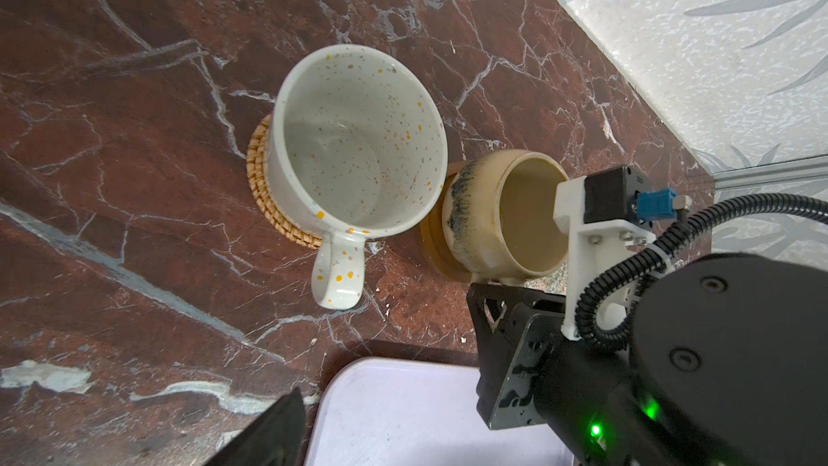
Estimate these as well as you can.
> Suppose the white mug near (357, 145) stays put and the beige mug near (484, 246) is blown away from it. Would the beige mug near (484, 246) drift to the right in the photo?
yes
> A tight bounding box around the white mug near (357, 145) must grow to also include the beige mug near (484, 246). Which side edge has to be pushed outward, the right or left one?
right
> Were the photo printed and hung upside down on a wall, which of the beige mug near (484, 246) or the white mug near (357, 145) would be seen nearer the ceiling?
the beige mug
